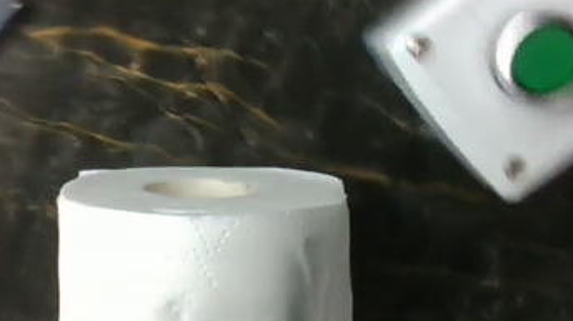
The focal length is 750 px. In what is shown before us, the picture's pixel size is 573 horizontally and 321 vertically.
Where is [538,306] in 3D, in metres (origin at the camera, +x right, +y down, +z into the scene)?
(0.112, 0.066, 0.351)

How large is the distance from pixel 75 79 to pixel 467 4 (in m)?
0.171

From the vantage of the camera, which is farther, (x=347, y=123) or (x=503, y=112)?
(x=347, y=123)

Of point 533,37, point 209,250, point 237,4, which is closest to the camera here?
point 209,250

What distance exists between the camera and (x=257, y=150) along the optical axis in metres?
0.336

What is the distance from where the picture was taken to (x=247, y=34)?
1.072 feet

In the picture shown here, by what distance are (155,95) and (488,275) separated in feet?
0.555

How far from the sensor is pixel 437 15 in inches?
10.05

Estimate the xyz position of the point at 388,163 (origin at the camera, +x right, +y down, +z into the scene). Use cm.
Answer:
(4.5, 0.1, 33.8)

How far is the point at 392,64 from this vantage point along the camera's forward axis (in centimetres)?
26.5

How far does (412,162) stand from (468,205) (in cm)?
3.2

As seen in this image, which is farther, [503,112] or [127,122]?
[127,122]

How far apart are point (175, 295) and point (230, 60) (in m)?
0.180

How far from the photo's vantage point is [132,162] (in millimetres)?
337

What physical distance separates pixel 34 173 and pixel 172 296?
195 millimetres

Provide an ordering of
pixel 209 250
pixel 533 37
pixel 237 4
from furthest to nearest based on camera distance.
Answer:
pixel 237 4
pixel 533 37
pixel 209 250

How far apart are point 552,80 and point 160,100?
0.533ft

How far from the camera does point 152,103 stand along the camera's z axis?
1.088ft

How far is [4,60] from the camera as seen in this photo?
1.072ft

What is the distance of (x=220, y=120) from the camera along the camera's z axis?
334 millimetres

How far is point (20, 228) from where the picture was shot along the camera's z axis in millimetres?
341

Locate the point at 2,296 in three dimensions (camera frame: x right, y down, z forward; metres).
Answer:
(-0.135, 0.065, 0.347)

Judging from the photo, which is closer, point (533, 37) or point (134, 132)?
point (533, 37)
